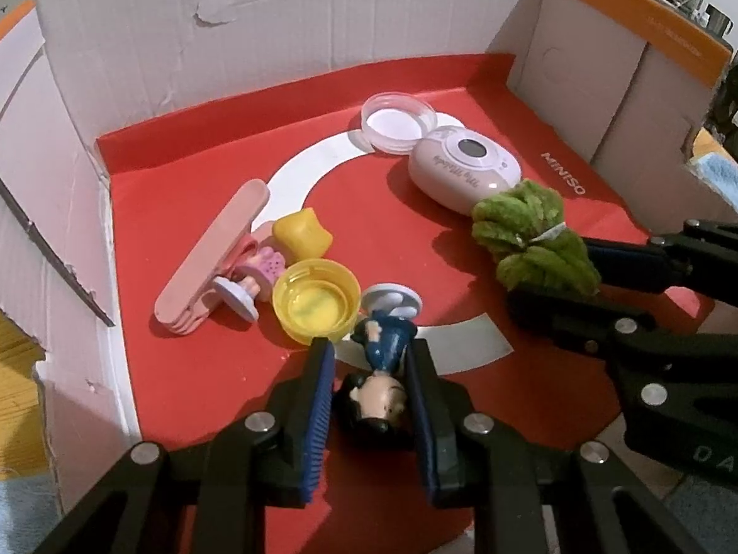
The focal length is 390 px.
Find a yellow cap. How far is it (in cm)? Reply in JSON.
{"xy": [315, 308], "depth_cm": 13.3}
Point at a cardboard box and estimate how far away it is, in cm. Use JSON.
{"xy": [306, 5], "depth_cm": 15.4}
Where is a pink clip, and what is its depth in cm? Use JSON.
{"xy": [211, 257], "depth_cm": 12.5}
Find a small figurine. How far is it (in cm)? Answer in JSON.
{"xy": [378, 377], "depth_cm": 10.7}
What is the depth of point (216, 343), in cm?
12.9
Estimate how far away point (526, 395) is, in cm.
12.4
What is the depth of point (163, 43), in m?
0.134
